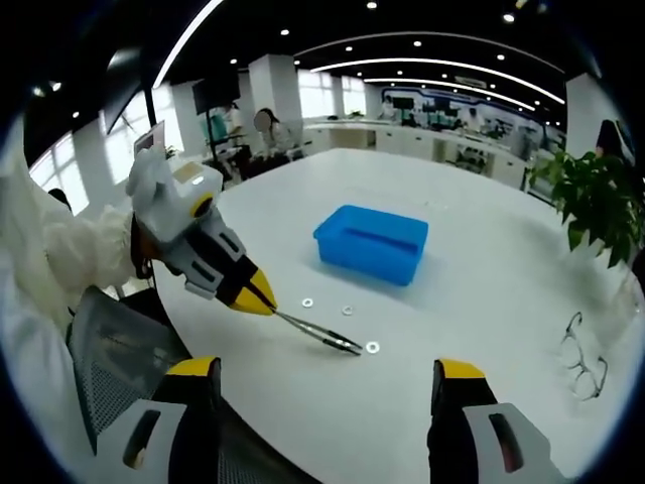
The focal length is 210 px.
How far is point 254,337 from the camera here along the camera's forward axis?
0.824 feet

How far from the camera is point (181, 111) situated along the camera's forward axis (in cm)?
275.1

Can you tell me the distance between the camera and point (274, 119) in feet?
6.18

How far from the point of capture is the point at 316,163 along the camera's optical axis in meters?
0.88

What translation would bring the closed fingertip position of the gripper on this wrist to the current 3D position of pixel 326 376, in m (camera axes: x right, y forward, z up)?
(-0.003, 0.082, -0.067)

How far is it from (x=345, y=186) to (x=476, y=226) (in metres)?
0.40

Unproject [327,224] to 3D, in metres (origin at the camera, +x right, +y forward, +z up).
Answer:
(0.003, 0.363, 0.058)

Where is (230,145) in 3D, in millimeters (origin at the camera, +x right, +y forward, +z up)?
(-1125, 2092, 1336)

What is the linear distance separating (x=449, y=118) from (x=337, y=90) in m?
3.21

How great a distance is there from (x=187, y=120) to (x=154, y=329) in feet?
15.52

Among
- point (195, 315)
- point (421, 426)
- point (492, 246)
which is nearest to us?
point (421, 426)

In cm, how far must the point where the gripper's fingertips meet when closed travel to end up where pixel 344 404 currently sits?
10.5

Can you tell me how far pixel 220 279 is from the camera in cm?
18.9

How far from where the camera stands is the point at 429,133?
206.1 cm

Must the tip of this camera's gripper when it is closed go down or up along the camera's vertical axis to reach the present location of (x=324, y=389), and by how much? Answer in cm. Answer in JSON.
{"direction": "down", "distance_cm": 7.7}

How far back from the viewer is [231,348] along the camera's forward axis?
0.24 m

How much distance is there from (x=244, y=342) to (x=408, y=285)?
0.24 meters

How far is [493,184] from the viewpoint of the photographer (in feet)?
2.20

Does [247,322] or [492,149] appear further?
[492,149]

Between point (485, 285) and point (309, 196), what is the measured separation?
0.49 m

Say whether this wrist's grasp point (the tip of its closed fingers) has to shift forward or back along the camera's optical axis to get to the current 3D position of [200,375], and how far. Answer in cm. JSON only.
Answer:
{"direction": "back", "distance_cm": 4.8}

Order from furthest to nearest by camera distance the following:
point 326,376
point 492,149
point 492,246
point 492,149, point 492,246, point 326,376

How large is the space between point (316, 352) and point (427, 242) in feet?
0.95

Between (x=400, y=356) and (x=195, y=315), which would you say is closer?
(x=400, y=356)

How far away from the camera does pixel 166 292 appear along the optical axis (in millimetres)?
320

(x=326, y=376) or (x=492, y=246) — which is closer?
(x=326, y=376)

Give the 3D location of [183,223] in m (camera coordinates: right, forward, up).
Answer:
(-0.113, 0.142, 0.028)
